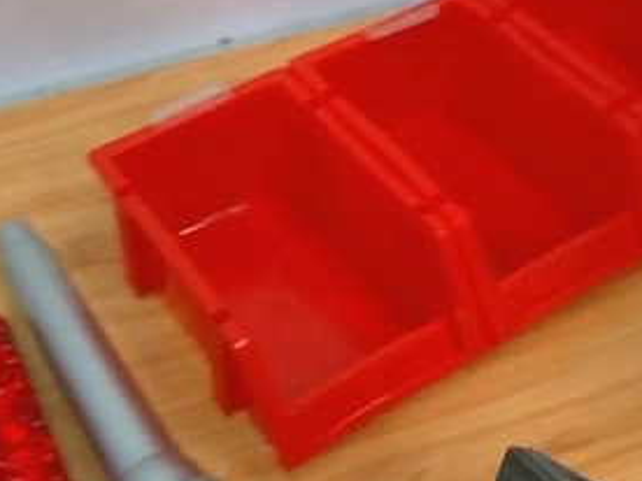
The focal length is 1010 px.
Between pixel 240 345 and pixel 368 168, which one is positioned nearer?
pixel 240 345

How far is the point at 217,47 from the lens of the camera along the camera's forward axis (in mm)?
696

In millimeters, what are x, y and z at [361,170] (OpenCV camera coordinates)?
(18, -33, 503)

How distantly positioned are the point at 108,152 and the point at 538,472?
0.397 metres

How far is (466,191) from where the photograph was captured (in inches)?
23.54

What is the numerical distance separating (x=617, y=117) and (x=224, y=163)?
0.201 m

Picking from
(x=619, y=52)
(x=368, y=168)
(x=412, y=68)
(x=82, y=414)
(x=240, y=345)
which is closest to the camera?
(x=240, y=345)

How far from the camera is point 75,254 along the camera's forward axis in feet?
1.834

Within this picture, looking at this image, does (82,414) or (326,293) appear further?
(326,293)

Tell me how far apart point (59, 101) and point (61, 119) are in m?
0.019

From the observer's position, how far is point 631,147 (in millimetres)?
521

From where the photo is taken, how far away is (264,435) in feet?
1.478

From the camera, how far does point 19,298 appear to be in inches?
20.13

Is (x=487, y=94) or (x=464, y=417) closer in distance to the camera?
(x=464, y=417)

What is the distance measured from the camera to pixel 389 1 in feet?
2.415

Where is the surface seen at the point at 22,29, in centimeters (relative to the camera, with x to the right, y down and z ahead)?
(-18.9, -13.2, 63.1)

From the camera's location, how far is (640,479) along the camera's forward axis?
0.480 metres

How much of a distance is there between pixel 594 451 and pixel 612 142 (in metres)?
0.157

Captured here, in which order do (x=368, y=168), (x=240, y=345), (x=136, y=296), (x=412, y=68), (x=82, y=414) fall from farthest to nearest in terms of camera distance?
1. (x=412, y=68)
2. (x=136, y=296)
3. (x=368, y=168)
4. (x=82, y=414)
5. (x=240, y=345)

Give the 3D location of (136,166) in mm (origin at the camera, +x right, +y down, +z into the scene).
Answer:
(-95, -37, 510)

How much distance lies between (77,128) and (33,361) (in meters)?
0.178

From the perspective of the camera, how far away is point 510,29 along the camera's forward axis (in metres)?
0.571

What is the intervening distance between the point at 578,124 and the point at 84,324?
0.275 meters
